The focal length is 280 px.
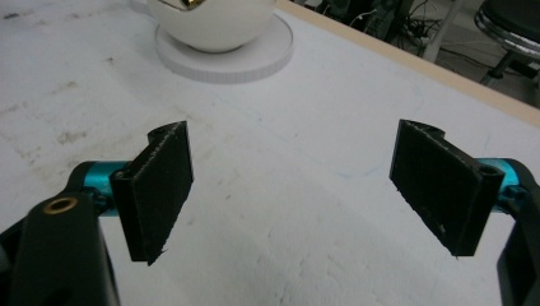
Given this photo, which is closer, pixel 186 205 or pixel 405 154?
pixel 405 154

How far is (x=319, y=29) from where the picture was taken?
1.268ft

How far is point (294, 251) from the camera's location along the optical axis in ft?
0.613

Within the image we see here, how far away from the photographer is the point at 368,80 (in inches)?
12.62

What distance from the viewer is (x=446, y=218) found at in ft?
0.273

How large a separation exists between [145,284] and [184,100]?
0.557 feet

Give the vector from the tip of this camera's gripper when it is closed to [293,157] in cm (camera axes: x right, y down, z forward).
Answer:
(1.2, -0.2, 12.6)

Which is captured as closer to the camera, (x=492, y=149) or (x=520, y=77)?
(x=492, y=149)

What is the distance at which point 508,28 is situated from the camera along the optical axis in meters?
0.751

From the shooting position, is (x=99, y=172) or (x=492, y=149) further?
(x=492, y=149)

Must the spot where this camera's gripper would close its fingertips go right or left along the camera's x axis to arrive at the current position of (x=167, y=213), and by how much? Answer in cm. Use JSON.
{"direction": "left", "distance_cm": 4.1}

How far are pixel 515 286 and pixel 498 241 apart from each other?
18.8 centimetres

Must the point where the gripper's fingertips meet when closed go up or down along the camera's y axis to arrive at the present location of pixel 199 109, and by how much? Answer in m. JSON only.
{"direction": "up", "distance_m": 0.048}

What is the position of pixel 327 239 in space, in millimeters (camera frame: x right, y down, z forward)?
(41, 61, 195)

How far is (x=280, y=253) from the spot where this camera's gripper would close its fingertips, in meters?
0.095

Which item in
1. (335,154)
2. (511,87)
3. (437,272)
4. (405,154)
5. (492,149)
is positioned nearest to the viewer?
(405,154)

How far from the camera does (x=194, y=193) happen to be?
0.208m

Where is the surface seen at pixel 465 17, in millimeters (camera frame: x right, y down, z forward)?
(1418, -980, 1988)

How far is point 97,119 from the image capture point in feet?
0.810

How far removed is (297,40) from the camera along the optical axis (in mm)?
364

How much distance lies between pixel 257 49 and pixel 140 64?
5.15 inches

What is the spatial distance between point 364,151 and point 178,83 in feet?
0.648

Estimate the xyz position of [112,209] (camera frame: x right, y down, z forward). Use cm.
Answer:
(-4.4, 1.6, 7.8)

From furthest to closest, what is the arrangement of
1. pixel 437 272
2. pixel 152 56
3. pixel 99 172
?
pixel 152 56 → pixel 437 272 → pixel 99 172

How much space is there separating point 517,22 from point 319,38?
2.390 feet

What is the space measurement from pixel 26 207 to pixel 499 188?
259 millimetres

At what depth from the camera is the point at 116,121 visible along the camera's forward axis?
0.247 meters
